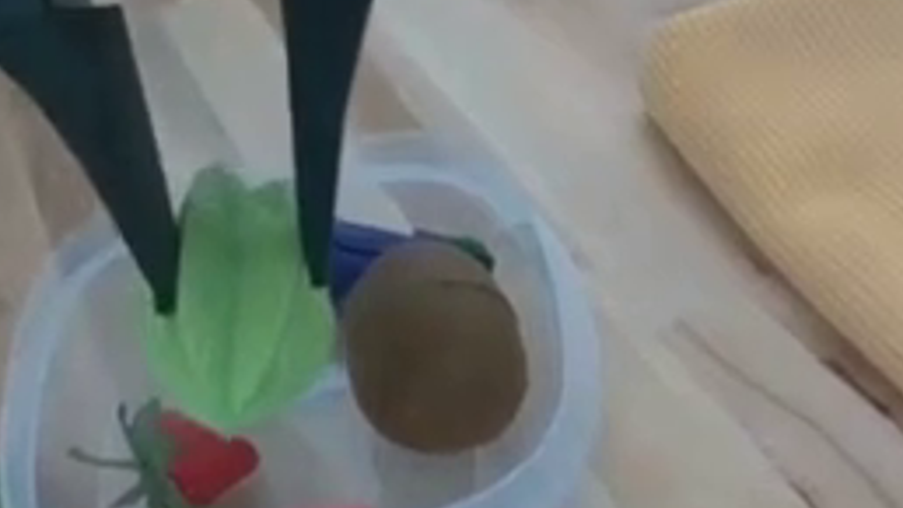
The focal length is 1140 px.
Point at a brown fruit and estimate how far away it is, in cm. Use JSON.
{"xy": [432, 324], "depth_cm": 31.5}
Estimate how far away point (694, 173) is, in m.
0.405
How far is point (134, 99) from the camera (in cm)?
25.3
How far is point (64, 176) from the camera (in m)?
0.505
